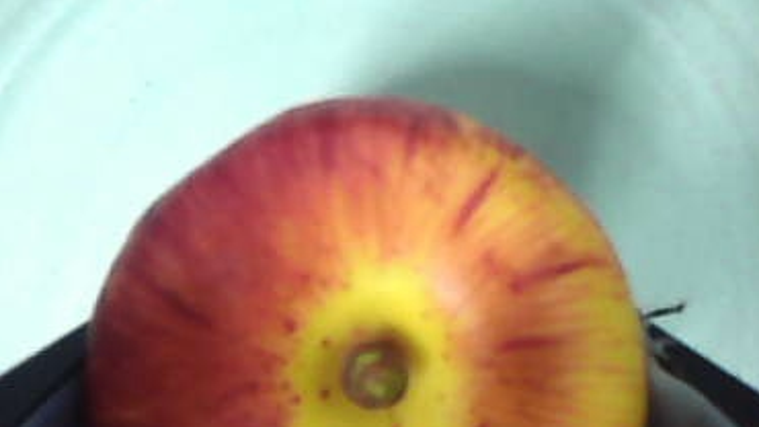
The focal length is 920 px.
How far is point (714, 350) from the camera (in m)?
0.160
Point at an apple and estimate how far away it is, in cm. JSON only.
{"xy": [366, 360], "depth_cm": 9.7}
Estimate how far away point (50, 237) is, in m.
0.171
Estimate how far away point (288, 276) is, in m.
0.098
